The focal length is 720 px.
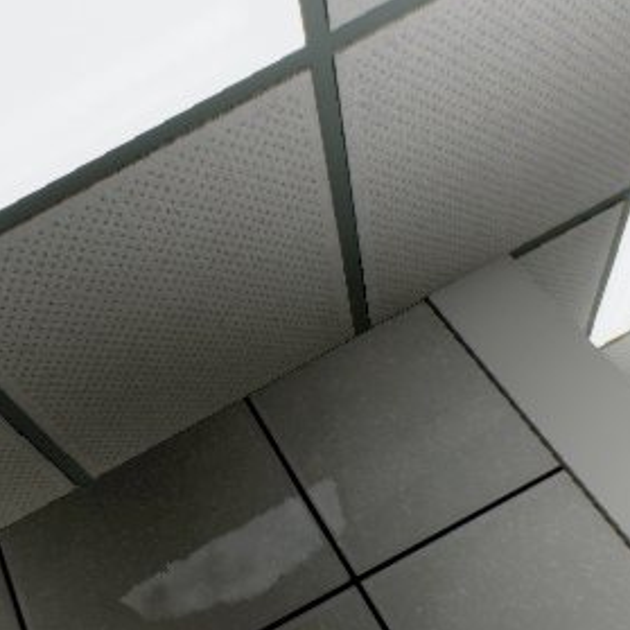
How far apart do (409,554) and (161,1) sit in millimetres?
1417

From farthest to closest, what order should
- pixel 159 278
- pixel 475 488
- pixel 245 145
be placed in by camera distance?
pixel 475 488 → pixel 159 278 → pixel 245 145

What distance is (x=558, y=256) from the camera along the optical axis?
8.61 feet

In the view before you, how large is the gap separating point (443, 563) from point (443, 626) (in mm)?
170

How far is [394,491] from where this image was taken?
2040 mm

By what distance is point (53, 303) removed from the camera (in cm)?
165

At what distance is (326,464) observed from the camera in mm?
2121

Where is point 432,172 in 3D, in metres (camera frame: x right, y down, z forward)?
(0.29, -0.34, 2.01)

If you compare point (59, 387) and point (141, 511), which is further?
point (141, 511)

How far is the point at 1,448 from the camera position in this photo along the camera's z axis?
6.14 ft

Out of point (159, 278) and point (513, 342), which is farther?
point (513, 342)

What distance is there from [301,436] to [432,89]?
1.00 metres

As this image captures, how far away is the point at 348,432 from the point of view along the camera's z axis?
7.13ft

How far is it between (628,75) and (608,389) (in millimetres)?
826

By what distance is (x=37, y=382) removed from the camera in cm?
178

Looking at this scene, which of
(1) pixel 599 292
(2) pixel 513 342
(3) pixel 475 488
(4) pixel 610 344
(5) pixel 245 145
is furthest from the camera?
(4) pixel 610 344

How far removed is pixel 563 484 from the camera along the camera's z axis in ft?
6.51

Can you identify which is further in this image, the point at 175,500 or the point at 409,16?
the point at 175,500

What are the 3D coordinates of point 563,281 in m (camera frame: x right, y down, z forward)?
(0.88, -0.09, 2.77)

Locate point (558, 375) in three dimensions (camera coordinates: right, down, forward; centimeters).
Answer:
(69, 19, 216)

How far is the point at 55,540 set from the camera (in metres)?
2.09

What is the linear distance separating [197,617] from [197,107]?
1.30 metres

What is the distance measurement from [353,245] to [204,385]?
0.58 meters
